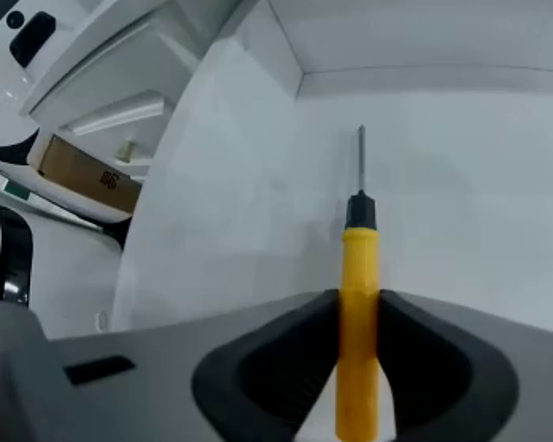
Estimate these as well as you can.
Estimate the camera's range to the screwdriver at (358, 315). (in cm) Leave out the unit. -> 10.3
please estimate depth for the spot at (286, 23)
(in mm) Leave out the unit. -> 135
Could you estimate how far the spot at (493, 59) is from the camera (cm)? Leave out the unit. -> 9.8
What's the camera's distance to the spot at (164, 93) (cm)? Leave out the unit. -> 17.7
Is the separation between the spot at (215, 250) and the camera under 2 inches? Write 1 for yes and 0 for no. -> 0
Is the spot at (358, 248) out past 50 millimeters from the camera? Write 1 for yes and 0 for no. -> 1
